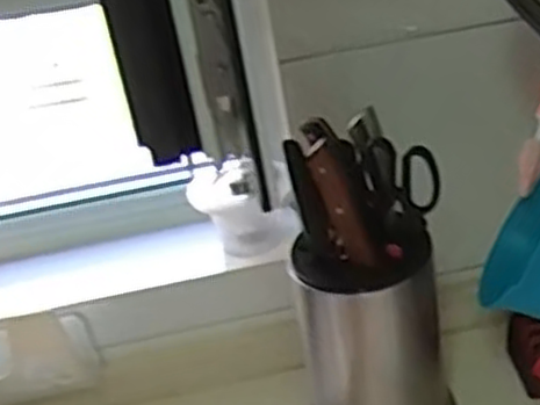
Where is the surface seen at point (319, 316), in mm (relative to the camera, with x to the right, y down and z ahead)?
(48, 107, 846)

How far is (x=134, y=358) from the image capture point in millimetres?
1039

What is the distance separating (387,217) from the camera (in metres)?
0.812

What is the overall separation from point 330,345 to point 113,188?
0.420 meters

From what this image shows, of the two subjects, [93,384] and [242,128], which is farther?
[93,384]

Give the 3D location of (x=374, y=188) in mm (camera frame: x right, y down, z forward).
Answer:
(95, -13, 807)

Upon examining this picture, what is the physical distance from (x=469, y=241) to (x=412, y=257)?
0.239m

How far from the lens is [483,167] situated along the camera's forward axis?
3.358ft

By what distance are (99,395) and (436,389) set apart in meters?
0.383

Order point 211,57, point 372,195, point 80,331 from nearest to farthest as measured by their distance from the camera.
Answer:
point 211,57 < point 372,195 < point 80,331

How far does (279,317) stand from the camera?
102.6cm

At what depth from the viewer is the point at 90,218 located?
3.718 ft

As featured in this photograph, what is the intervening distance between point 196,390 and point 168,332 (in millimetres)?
74

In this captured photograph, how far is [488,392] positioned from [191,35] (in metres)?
0.726

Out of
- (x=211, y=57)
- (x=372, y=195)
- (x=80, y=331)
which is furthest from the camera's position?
(x=80, y=331)

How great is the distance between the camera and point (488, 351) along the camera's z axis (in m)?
1.042

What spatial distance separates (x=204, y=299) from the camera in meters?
1.040

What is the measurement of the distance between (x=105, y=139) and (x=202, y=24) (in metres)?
1.155

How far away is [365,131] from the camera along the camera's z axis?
811mm

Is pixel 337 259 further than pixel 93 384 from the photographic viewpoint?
No

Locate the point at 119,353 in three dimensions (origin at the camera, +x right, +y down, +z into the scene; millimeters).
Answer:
(-168, 170, 1041)

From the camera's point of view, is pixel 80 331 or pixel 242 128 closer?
pixel 242 128

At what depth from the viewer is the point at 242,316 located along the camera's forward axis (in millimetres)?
1036
